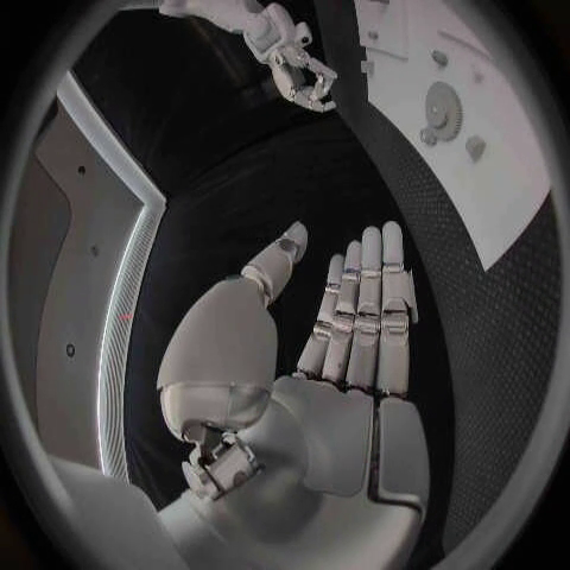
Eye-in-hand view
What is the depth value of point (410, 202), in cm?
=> 23.3 cm
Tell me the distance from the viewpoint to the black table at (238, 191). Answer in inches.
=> 44.6 in
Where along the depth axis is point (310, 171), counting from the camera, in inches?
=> 36.2 in
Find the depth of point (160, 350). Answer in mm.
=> 951 mm
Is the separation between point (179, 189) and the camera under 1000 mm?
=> no
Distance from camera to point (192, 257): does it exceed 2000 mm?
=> no
